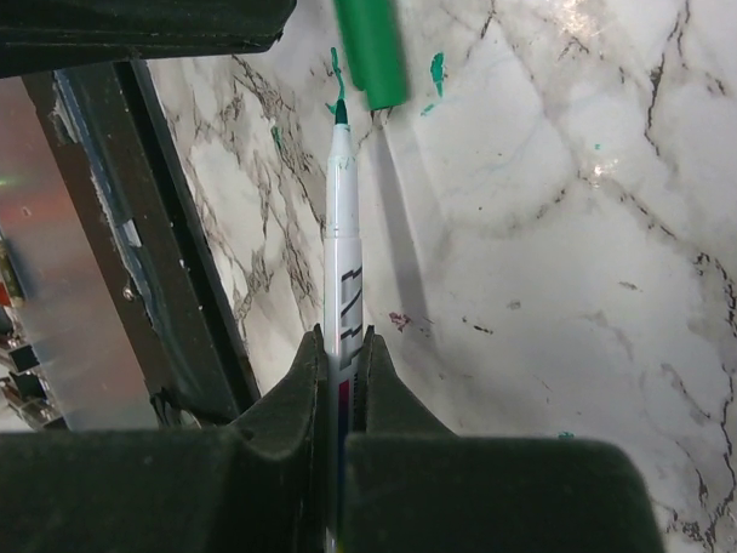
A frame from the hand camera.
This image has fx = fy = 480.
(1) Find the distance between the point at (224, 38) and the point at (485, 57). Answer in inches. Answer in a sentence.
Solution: The distance is about 2.4 inches.
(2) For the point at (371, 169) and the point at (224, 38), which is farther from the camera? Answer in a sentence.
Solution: The point at (371, 169) sits farther back.
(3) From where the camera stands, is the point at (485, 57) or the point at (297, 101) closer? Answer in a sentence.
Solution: The point at (485, 57) is closest.
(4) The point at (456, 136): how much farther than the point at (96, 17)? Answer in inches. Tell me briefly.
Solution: Just about 1.1 inches.
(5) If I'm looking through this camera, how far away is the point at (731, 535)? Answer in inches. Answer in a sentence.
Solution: The point at (731, 535) sits about 4.4 inches away.
